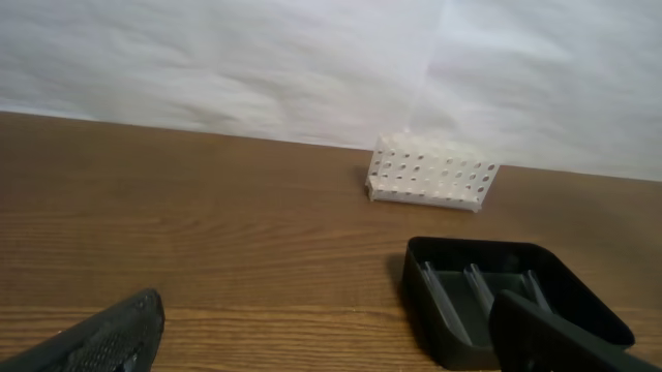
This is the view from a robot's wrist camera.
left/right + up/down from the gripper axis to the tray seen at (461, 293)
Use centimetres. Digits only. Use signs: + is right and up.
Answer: 14.2, -18.9
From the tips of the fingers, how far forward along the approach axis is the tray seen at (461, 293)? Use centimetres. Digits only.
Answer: 20.5
